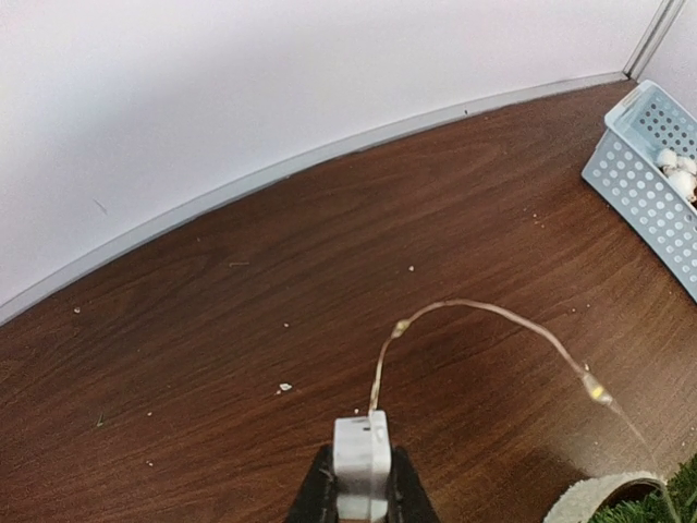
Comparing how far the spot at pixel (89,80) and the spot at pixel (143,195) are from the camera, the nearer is the spot at pixel (89,80).
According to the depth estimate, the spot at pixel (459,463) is twenty-four centimetres from the camera.
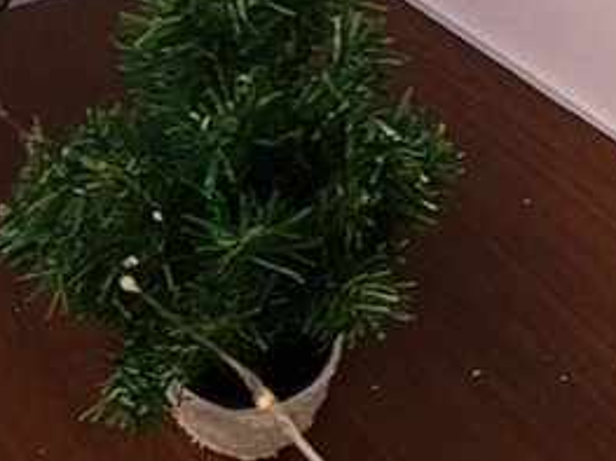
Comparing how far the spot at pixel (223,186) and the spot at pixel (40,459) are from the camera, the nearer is the spot at pixel (223,186).
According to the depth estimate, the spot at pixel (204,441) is forty-four centimetres from the camera.
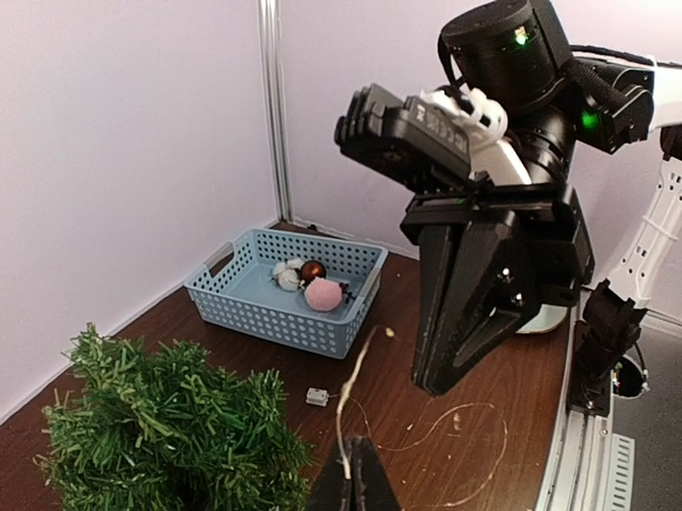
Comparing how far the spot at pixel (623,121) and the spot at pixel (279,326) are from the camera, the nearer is the spot at pixel (623,121).
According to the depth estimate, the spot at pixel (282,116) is eighty-one centimetres from the camera.
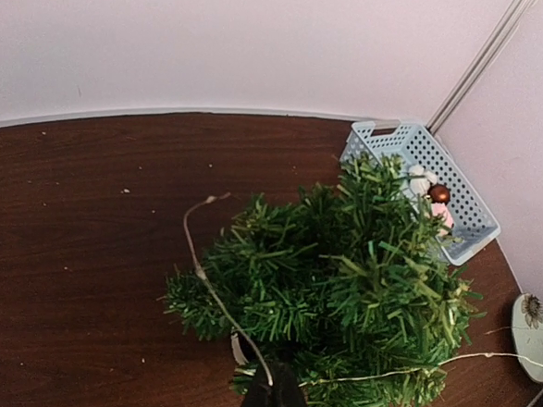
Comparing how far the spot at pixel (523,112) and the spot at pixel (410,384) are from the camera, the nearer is the spot at pixel (410,384).
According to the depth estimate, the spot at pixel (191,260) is thirty-nine centimetres from the camera.
